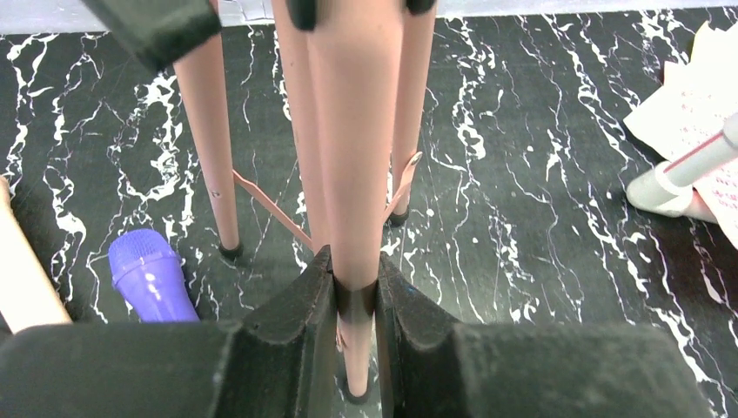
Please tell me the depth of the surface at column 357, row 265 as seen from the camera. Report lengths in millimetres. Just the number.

104

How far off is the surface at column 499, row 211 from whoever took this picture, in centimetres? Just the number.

36.5

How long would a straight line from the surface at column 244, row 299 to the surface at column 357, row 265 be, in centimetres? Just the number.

24.1

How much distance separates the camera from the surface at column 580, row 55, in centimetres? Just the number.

45.4

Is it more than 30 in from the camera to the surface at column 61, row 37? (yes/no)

no

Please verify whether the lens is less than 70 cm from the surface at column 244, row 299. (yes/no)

yes

